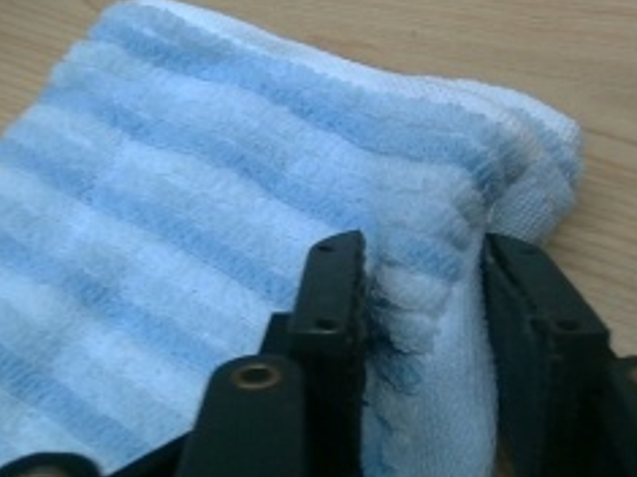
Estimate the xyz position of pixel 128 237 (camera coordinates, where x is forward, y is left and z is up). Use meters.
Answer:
(0.108, 0.033, 0.000)

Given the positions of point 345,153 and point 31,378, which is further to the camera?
point 345,153

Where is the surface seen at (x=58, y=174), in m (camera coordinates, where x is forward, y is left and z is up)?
(0.132, 0.055, 0.014)

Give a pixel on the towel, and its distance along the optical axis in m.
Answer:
[136, 193], 0.125 m

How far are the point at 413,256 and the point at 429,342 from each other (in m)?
0.01

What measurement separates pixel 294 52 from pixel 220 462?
0.10m

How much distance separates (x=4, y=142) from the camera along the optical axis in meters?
0.14

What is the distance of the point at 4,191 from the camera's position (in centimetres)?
12.7

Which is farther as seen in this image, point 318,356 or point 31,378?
point 31,378

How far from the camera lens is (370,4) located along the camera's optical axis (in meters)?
0.17

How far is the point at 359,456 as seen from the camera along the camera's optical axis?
72 mm

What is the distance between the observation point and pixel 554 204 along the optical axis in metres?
0.09

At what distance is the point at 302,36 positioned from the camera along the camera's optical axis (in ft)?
0.54

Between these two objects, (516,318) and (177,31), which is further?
(177,31)

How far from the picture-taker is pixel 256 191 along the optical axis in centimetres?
11.8

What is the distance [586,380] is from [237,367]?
4.0 centimetres

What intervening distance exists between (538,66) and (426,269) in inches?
3.22

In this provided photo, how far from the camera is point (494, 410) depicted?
7.7cm
